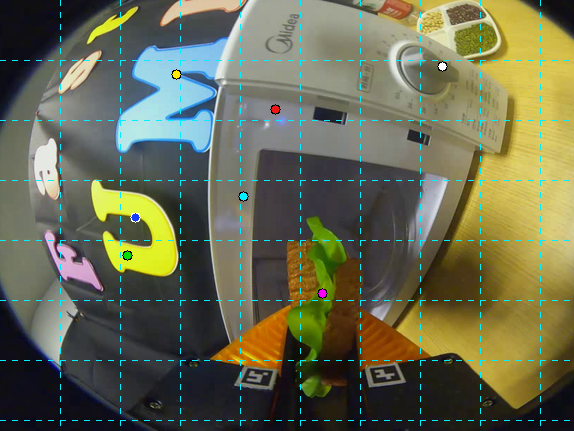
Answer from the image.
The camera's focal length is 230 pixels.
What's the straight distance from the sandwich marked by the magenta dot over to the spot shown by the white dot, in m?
0.164 m
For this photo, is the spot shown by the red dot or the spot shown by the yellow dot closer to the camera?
the spot shown by the red dot
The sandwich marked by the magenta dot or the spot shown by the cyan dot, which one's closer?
the sandwich marked by the magenta dot
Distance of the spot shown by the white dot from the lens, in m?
0.080 m
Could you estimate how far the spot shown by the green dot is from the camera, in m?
0.554 m
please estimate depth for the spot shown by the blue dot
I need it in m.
0.518 m
